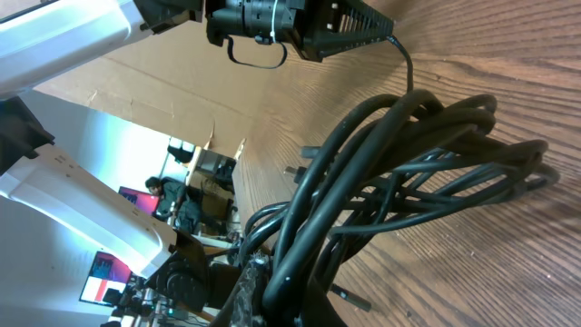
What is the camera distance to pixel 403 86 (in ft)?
1.04

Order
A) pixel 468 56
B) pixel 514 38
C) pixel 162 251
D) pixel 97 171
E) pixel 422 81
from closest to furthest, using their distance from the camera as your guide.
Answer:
pixel 514 38, pixel 468 56, pixel 422 81, pixel 162 251, pixel 97 171

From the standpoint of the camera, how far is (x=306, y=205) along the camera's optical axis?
83mm

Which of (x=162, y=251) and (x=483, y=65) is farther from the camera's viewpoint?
(x=162, y=251)

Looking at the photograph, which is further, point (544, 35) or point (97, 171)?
point (97, 171)

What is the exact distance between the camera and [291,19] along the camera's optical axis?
29.0 centimetres

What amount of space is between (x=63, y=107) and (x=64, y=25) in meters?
3.17

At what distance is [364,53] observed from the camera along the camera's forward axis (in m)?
0.42

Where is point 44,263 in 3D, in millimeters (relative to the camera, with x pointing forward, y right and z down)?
(3000, -2499, 1046)

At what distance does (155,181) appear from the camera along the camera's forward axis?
3.09 metres

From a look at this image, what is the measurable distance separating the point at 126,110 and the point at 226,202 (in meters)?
2.52

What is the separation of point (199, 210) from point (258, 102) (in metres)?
2.32

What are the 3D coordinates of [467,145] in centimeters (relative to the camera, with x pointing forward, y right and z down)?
(9.9, 6.1, -0.5)

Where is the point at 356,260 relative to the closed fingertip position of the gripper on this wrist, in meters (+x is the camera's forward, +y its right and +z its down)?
(0.196, 0.067, 0.062)

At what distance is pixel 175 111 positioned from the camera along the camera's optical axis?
2.704ft

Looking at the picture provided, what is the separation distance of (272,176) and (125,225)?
0.28 metres

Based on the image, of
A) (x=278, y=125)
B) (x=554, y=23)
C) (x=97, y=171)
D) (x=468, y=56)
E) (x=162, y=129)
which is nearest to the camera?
(x=554, y=23)

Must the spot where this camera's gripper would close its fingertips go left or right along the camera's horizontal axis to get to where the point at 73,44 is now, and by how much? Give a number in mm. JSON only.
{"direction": "left", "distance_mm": 217}

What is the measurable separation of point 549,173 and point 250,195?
560 millimetres

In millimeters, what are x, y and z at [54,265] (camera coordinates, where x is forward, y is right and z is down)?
(3032, -2431, 1076)

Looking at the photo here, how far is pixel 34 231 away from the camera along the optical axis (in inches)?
114.14

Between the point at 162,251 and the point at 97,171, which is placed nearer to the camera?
the point at 162,251

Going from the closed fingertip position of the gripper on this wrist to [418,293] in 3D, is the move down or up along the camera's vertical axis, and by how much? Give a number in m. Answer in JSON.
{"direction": "down", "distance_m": 0.063}

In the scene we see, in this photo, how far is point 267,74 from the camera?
2.922ft

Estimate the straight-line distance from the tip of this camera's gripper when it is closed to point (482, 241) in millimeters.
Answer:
160

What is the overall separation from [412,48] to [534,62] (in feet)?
0.46

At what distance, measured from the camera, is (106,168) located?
303.6 cm
